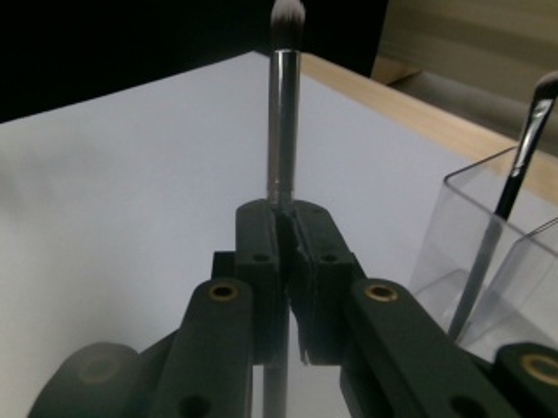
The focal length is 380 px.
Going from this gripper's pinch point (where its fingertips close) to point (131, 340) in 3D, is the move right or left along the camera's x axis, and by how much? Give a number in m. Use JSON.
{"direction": "left", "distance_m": 0.093}

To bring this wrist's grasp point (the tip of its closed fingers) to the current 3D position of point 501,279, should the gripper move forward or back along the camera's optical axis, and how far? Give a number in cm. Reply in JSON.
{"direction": "forward", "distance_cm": 7.1}

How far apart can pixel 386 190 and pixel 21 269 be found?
309mm

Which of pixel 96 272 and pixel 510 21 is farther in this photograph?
pixel 510 21

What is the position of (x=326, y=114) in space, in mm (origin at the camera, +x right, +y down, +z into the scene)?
(55, -112, 452)

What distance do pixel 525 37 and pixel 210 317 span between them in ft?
5.083

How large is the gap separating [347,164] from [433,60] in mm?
1399

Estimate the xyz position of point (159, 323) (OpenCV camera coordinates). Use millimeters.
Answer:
(-79, 76, 244)

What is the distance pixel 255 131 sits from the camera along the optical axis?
425mm

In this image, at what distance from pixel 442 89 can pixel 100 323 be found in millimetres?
1917

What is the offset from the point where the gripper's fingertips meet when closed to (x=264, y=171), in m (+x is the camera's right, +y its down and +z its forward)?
(-0.014, -0.043, 0.256)

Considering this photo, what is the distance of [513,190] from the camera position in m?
0.210

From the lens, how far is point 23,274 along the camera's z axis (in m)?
0.274

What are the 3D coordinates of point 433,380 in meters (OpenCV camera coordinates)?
(0.019, 0.021, 0.049)

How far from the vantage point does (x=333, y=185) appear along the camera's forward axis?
0.352 meters

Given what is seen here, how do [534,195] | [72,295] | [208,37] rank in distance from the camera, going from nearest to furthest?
[72,295] → [534,195] → [208,37]

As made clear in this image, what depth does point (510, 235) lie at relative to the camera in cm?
17.1

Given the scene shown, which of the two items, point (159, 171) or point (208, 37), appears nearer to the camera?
point (159, 171)

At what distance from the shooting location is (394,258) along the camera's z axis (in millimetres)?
286

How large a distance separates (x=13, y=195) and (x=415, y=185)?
38.0 cm

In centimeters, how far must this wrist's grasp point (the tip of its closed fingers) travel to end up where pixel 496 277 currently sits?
12.8

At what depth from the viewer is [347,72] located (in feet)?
1.951

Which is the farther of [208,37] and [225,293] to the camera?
[208,37]

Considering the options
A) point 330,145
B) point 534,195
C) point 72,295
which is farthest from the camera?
point 330,145

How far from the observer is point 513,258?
17.4cm

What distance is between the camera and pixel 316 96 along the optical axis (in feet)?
1.596

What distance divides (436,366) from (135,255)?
273 mm
